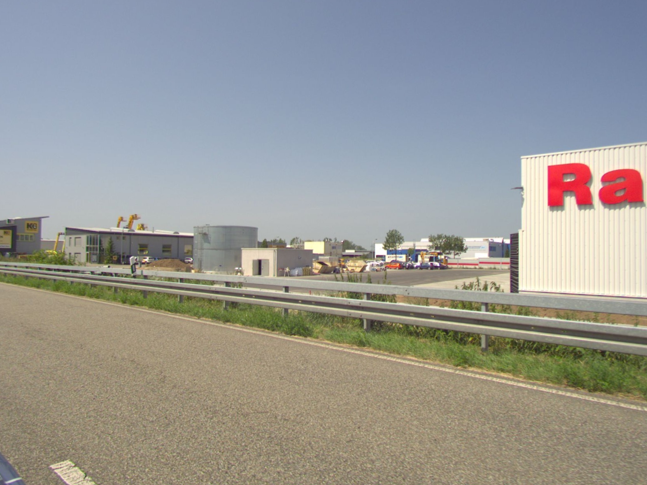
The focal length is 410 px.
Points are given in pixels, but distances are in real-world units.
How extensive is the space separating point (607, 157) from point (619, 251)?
4685 mm

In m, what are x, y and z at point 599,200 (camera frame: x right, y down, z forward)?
(14.05, -2.07, 21.65)

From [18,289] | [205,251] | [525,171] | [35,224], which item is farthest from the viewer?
[35,224]

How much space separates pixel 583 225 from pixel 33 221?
8323 cm

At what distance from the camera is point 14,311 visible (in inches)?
387

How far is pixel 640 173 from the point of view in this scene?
20664mm

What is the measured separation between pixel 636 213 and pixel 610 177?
2.05m

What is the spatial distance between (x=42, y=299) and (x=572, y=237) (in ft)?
78.8

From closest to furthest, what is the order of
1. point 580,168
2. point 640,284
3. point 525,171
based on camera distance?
point 640,284 → point 580,168 → point 525,171

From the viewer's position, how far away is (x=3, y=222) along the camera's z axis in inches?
2705

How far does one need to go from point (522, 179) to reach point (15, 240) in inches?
3123

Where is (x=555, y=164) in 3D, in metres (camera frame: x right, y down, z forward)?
(12.50, -4.11, 22.78)

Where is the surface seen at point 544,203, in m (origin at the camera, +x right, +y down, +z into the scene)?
(12.08, -2.06, 23.05)

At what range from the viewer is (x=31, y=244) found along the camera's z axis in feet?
236

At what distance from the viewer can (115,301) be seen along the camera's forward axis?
38.5ft

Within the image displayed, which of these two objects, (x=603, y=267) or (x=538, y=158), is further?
(x=538, y=158)

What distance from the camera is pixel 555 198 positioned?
2260 cm

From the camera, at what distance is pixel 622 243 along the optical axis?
21057 millimetres

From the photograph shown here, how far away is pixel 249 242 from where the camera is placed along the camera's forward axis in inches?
2601

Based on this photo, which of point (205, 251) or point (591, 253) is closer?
point (591, 253)

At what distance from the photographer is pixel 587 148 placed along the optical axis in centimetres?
2199

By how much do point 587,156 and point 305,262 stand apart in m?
45.0

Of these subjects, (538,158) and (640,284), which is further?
(538,158)
